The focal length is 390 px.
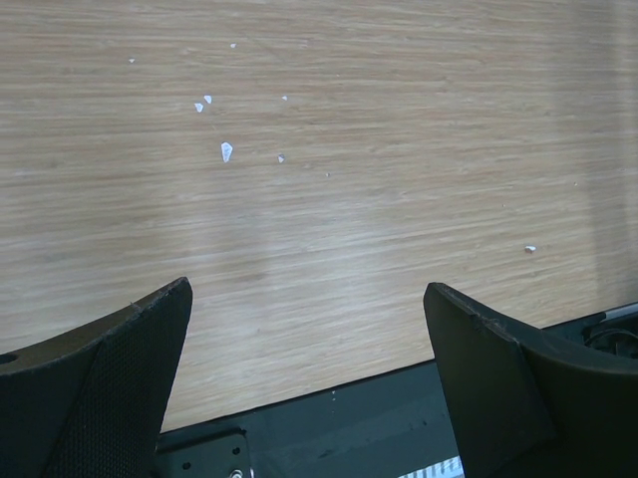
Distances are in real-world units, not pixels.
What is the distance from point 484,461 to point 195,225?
27.3 cm

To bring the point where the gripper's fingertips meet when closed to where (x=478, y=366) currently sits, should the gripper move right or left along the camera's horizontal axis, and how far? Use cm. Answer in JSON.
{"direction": "right", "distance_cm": 4.6}

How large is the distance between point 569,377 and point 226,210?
0.292 metres

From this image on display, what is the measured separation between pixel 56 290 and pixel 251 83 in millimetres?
225

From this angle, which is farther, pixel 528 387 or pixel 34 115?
pixel 34 115

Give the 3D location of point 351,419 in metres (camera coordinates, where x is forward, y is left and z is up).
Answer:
(0.369, -0.030, -0.169)

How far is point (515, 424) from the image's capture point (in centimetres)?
8.5

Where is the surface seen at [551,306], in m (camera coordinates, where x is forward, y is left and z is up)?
(0.454, -0.271, -0.076)

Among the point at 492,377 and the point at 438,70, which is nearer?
the point at 492,377

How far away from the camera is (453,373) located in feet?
0.400

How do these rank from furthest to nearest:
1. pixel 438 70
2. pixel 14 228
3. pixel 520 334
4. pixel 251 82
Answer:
pixel 438 70 → pixel 251 82 → pixel 14 228 → pixel 520 334

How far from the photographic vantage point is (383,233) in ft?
1.241

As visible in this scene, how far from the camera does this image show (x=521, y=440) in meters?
0.083

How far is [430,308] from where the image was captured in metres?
0.144

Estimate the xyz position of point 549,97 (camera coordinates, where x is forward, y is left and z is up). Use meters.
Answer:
(0.446, -0.265, 0.166)

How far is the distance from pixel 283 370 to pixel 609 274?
424mm

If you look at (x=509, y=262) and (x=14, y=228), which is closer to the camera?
(x=14, y=228)

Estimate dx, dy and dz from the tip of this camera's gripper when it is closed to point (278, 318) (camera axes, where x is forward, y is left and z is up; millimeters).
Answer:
(197, 33, -50)

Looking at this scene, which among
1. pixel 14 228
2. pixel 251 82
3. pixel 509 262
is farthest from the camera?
pixel 509 262

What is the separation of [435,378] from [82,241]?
1.137ft

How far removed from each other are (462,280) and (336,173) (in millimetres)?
176

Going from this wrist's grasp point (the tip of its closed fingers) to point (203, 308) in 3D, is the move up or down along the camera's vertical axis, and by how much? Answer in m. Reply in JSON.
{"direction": "down", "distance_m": 0.037}

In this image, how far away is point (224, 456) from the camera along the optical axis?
326 mm

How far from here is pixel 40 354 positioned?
7.8cm

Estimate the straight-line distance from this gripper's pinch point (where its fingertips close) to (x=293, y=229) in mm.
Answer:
202

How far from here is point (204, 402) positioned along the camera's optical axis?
32.6 centimetres

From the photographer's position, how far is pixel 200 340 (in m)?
0.324
